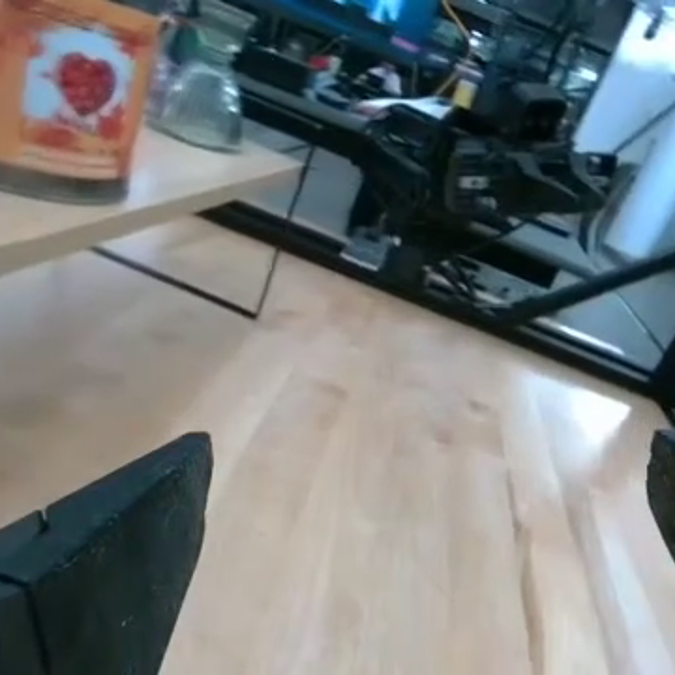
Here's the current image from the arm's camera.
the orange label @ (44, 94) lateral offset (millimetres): 128 left
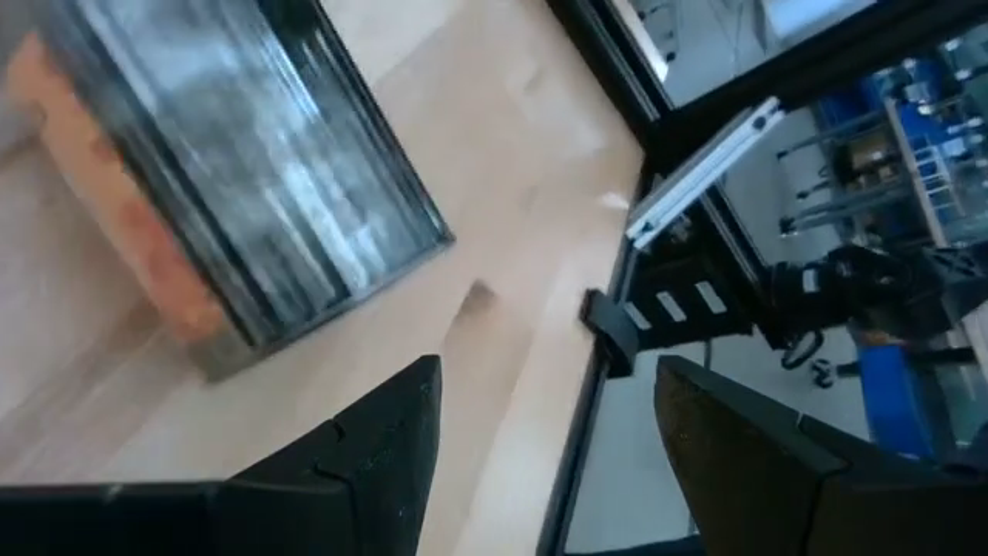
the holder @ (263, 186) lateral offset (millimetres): 60 left
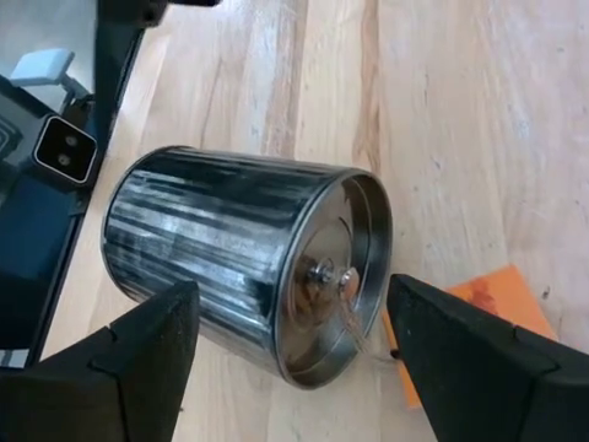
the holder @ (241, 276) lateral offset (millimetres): 14 left
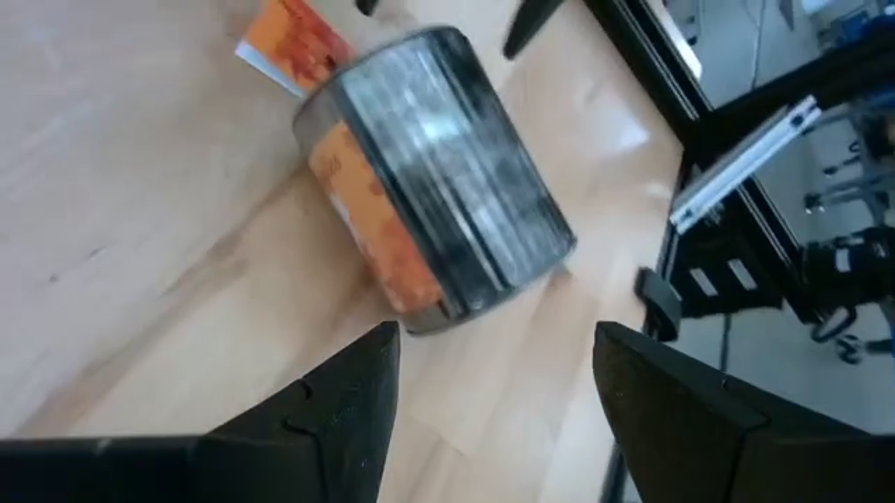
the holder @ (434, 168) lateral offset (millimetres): 16 left
